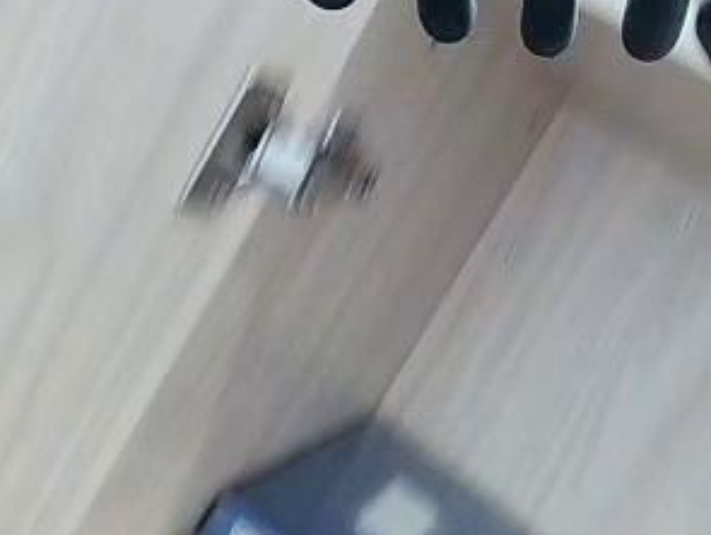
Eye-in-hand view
What is the distance between the camera and the surface at 610,160?
[1] 1.175 m
[2] 2.327 m
[3] 4.611 m
[4] 0.593 m
=> [4] 0.593 m
Please tell me the depth of the surface at 331,237 as seen from the camera.
[1] 0.412 m
[2] 0.173 m
[3] 0.267 m
[4] 0.112 m
=> [1] 0.412 m
Check whether the distance from the camera to the surface at 524,526 exceeds 0.4 m.
[1] Yes
[2] No
=> [1] Yes
So how far away from us is the surface at 172,143 in this picture?
[1] 0.643 m
[2] 0.299 m
=> [2] 0.299 m
Please tell me the depth of the surface at 237,324 as seen from the camera.
[1] 0.392 m
[2] 0.218 m
[3] 0.704 m
=> [1] 0.392 m
How far is it from the surface at 254,357 over to the surface at 237,324?
[1] 0.005 m
[2] 0.043 m
[3] 0.011 m
[4] 0.021 m
=> [2] 0.043 m
The surface at 345,348 — depth?
[1] 0.316 m
[2] 0.187 m
[3] 0.901 m
[4] 0.534 m
=> [4] 0.534 m
